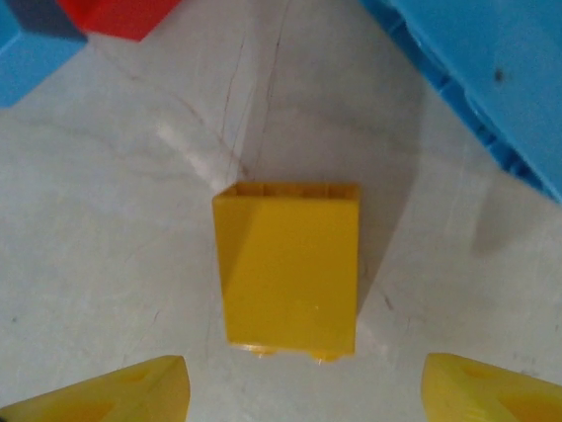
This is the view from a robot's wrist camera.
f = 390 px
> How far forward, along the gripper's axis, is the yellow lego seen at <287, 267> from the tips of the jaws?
0.6 centimetres.
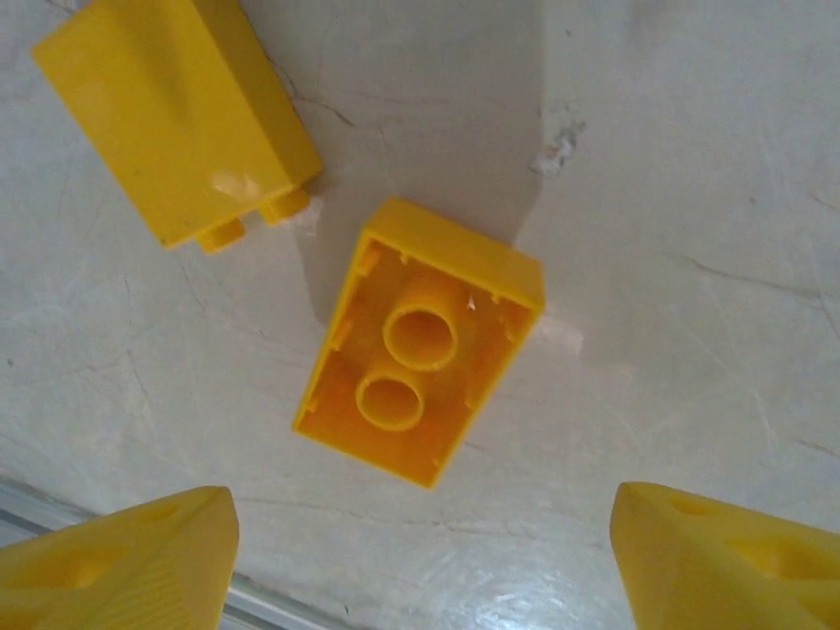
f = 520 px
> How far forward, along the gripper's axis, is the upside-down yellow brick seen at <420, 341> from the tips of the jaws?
1.6 centimetres.
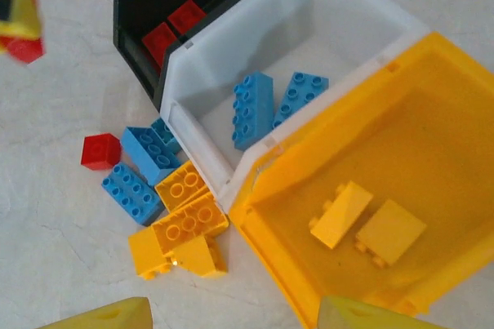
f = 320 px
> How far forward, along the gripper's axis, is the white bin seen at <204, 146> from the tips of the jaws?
18.6 centimetres.
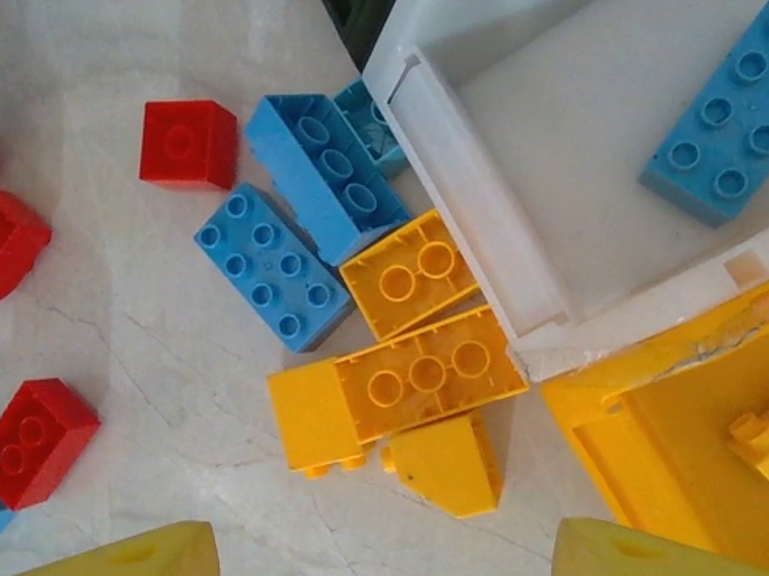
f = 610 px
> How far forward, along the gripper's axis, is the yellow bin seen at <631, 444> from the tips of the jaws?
7.4 centimetres.
